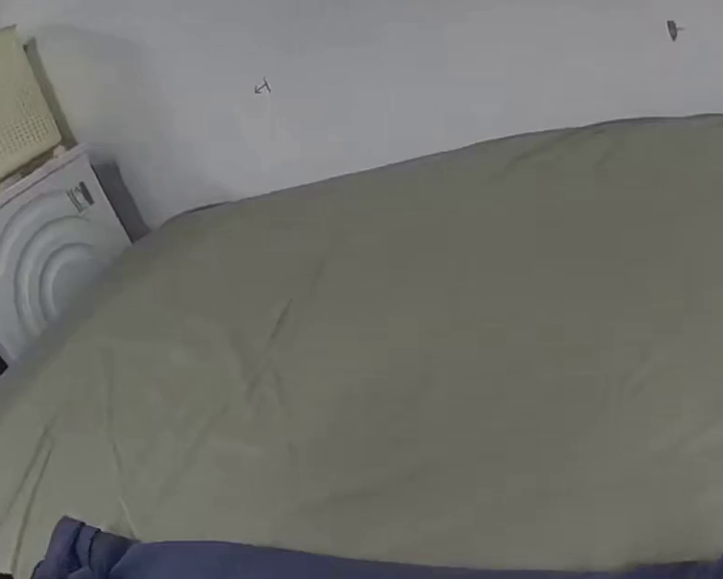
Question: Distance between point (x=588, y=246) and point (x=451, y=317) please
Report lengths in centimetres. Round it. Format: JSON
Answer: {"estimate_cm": 19}

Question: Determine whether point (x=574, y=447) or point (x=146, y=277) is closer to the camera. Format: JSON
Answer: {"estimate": "point (x=574, y=447)"}

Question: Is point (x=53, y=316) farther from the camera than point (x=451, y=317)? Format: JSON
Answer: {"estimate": true}

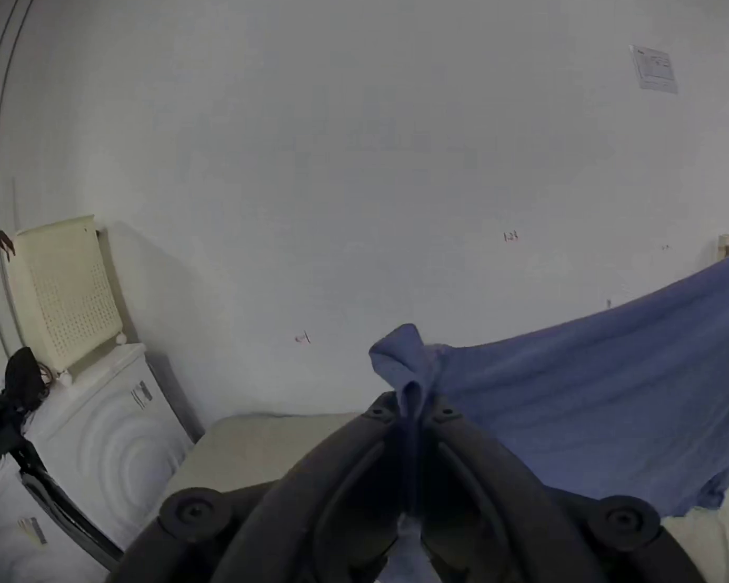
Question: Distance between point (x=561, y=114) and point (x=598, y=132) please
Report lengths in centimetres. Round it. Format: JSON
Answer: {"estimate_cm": 13}

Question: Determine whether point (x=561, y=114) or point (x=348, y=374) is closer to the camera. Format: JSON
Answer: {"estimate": "point (x=561, y=114)"}

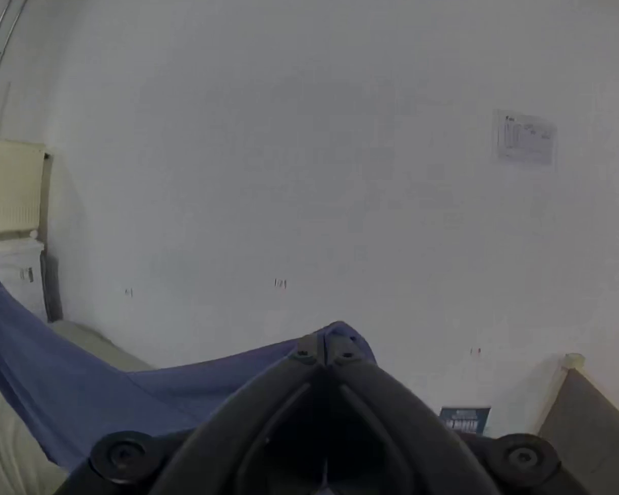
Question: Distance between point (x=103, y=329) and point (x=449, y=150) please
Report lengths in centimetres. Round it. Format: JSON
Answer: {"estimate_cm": 154}

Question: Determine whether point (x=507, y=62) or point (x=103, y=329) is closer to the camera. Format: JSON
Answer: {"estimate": "point (x=507, y=62)"}

